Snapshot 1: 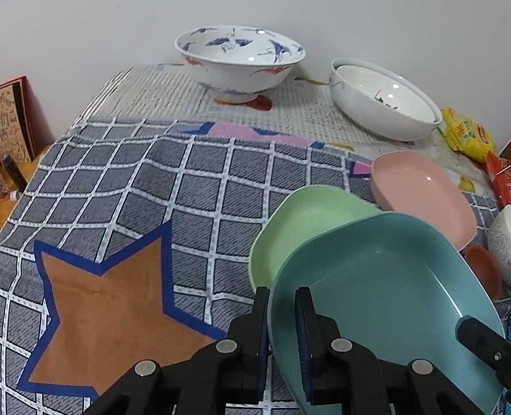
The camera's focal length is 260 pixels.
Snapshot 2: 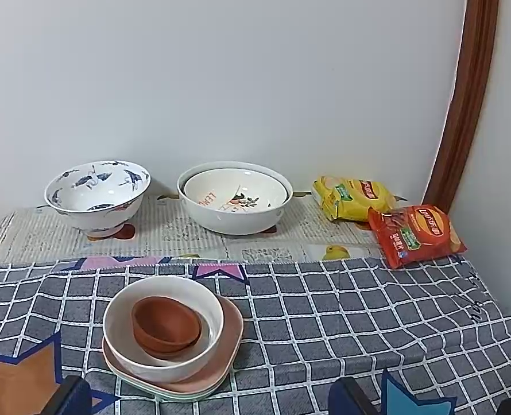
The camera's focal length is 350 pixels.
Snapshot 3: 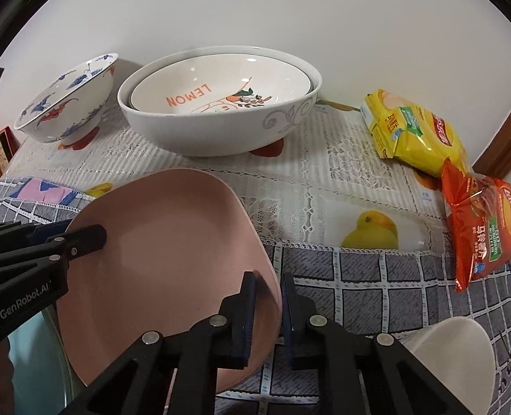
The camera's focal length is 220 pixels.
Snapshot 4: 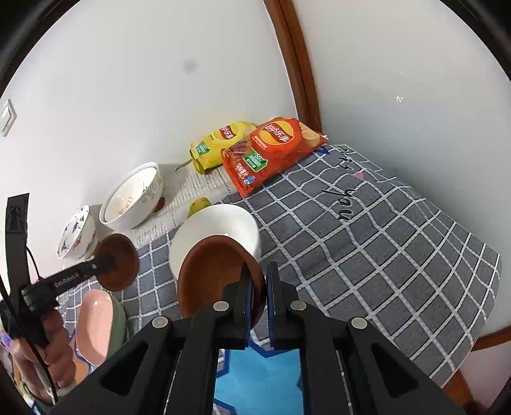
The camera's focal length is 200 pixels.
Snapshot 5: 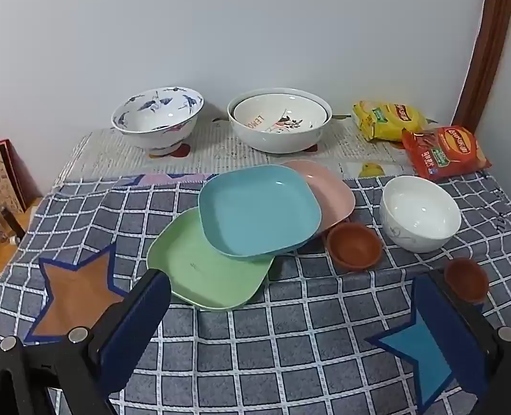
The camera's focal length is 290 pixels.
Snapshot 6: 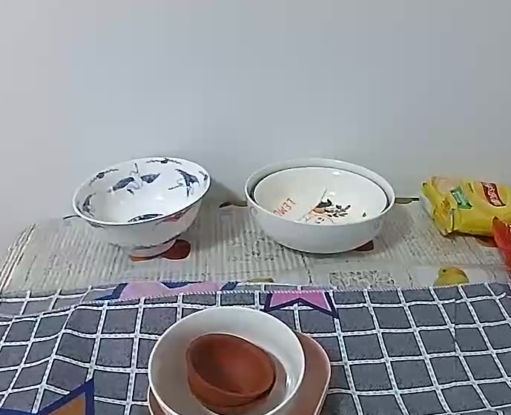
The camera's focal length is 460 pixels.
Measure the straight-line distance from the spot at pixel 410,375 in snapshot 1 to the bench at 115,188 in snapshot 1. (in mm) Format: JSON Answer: {"answer_mm": 246}
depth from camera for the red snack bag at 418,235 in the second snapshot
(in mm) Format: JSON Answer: {"answer_mm": 583}
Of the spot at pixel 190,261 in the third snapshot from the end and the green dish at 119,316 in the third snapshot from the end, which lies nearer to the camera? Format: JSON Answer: {"answer": "spot at pixel 190,261 in the third snapshot from the end"}
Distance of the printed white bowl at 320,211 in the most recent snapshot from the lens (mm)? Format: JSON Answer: {"answer_mm": 658}
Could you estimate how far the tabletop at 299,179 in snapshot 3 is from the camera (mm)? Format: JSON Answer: {"answer_mm": 184}
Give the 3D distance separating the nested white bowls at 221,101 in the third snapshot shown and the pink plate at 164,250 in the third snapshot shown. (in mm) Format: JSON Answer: {"answer_mm": 182}
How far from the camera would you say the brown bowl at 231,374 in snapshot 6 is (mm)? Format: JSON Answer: {"answer_mm": 355}
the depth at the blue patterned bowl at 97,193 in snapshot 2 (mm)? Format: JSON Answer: {"answer_mm": 615}
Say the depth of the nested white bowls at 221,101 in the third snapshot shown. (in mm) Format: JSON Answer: {"answer_mm": 235}
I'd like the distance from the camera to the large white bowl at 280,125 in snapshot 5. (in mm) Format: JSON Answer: {"answer_mm": 588}
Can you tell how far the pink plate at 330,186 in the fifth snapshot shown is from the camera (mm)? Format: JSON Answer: {"answer_mm": 442}
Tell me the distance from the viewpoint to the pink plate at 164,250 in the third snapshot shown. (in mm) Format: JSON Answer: {"answer_mm": 139}
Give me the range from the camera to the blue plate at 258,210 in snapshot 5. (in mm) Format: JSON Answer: {"answer_mm": 383}
